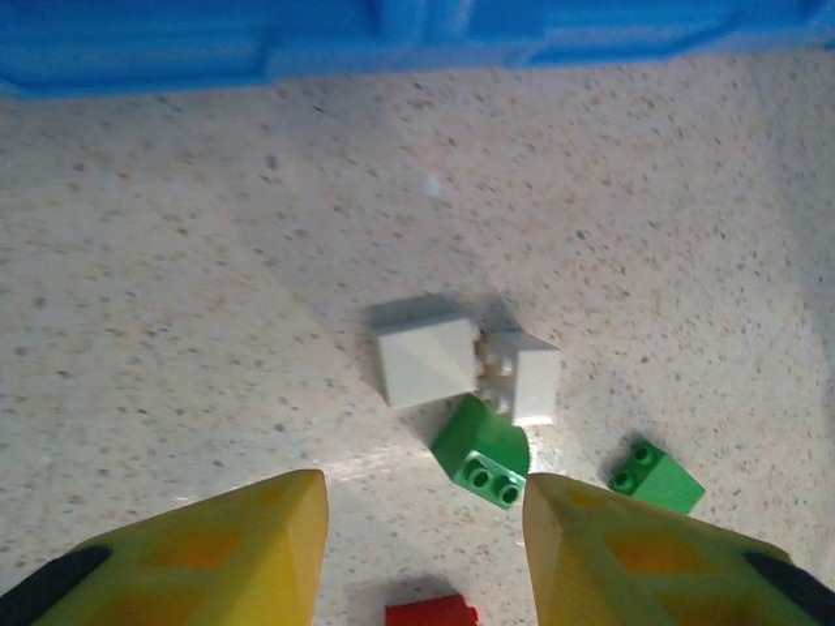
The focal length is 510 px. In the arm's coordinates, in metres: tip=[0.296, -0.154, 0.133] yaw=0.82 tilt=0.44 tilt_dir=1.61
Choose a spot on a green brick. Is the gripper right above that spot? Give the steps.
Green brick: pixel (483, 458)
Where the gripper would land: (333, 349)
Offset right in the image ~ 0.054 m
Offset up in the image ~ -0.042 m
Image right, in the arm's axes = (cos(yaw), sin(yaw)) = (cos(0.82), sin(0.82)) = (0.682, 0.731)
Image up, in the arm's axes = (-sin(yaw), cos(yaw)) = (-0.731, 0.682)
Move = offset right * image right + offset up * image up = 0.054 * (0.682, 0.731) + (-0.042) * (-0.731, 0.682) = (0.068, 0.011) m
Goal = tip + move = (0.296, -0.154) + (0.068, 0.011) = (0.364, -0.143) m
Distance to move = sqrt(0.068**2 + 0.011**2) = 0.069 m
Lined up (within 0.02 m)? 0.069 >= 0.02, so no
